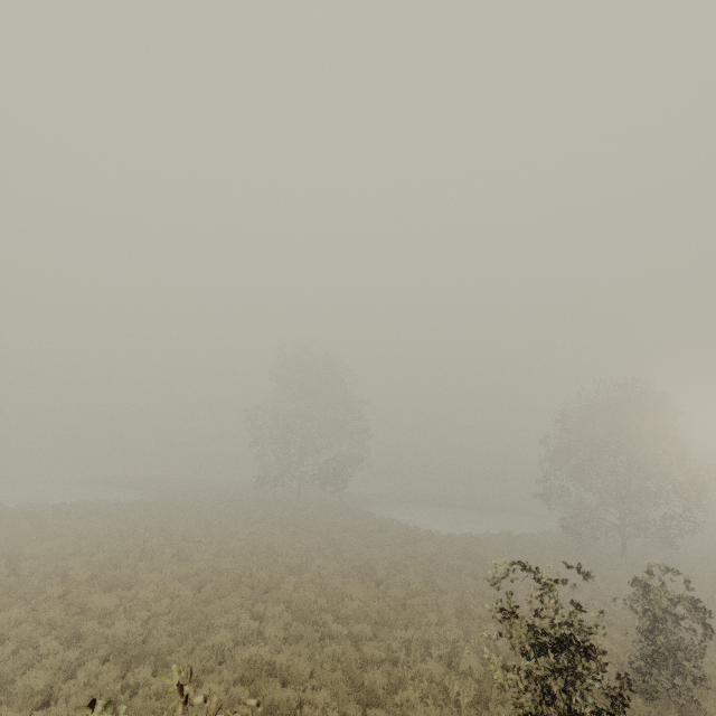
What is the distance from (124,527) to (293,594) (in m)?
13.1

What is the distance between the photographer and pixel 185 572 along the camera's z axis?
1445cm

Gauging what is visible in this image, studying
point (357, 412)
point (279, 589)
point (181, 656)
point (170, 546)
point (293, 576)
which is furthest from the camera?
point (357, 412)

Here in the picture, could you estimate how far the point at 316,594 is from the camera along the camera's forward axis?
14695 millimetres

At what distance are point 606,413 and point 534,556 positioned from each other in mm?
13772

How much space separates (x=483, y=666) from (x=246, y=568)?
415 inches

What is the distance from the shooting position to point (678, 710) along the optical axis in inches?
385

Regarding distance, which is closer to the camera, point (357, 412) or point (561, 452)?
point (561, 452)

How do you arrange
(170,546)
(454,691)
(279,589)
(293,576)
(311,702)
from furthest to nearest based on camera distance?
1. (170,546)
2. (293,576)
3. (279,589)
4. (454,691)
5. (311,702)

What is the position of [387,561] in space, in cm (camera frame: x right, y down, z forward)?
(167, 1144, 2017)

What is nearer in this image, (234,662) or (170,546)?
(234,662)

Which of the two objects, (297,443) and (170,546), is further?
(297,443)

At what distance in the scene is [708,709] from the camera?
9.75 meters

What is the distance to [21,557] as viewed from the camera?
14.0 metres

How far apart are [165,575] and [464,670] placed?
1152 centimetres

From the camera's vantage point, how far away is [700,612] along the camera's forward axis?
963 centimetres

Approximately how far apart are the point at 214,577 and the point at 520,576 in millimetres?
16645

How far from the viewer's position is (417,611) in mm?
13906

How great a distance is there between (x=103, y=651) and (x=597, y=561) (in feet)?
102
